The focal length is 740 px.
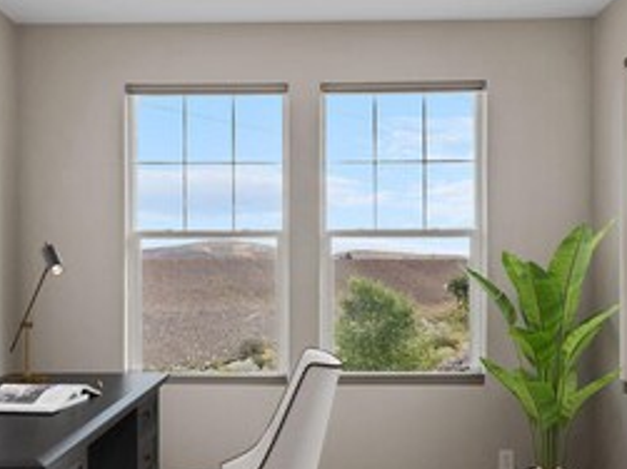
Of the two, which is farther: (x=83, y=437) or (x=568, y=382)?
(x=568, y=382)

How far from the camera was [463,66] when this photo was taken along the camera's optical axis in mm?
4058

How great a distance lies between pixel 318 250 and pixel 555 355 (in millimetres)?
1332

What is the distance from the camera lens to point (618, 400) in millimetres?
3679

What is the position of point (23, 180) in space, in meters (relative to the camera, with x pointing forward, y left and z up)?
(4.02, 1.57, 0.28)

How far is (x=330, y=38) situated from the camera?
4.07m

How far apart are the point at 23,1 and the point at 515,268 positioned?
2735mm

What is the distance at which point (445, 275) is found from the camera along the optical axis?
4.05m

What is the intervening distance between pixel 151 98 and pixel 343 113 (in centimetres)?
105

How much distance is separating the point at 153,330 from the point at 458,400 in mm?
1702

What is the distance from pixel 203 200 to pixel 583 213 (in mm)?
2051

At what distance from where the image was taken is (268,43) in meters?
4.07

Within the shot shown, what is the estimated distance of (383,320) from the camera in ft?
13.2

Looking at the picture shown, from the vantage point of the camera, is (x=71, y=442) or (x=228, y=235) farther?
(x=228, y=235)

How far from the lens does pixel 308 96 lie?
4.06 meters

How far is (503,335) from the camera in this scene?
3.96 metres

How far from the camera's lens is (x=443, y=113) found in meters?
4.10

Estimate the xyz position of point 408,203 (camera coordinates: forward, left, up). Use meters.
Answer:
(4.08, -0.52, 0.16)

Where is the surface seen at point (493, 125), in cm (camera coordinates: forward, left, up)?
(404, -96, 57)

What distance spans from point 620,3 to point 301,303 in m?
2.19

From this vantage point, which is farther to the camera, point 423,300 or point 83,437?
point 423,300
